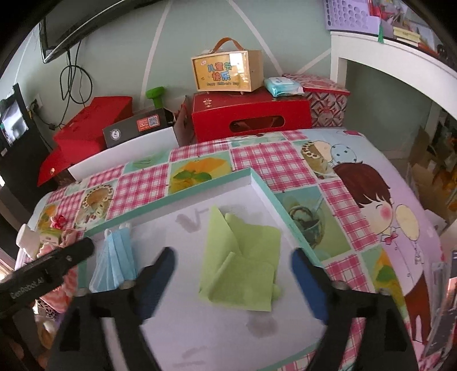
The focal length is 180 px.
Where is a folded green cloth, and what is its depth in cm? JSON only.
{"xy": [243, 262], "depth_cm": 17.6}
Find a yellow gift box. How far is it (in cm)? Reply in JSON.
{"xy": [225, 71], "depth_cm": 41.6}
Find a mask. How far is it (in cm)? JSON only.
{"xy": [115, 262], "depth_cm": 17.4}
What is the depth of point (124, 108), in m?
0.456
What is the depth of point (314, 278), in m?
0.074
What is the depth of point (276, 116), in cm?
42.7
